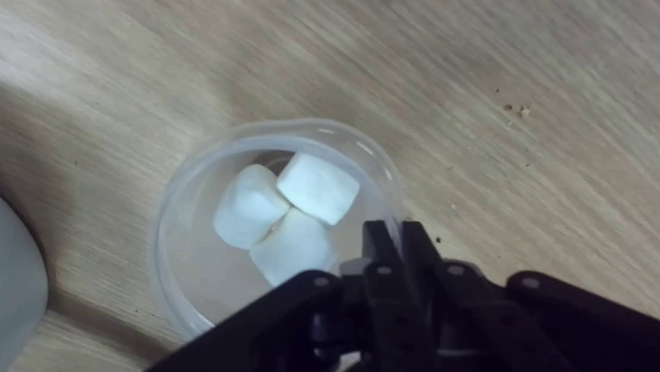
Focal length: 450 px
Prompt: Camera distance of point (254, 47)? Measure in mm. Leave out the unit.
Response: 187

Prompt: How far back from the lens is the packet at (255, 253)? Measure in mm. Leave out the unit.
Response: No packet in view

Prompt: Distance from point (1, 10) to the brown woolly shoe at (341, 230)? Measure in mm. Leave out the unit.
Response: Not in the image

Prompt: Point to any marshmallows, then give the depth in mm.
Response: (292, 245), 176 millimetres

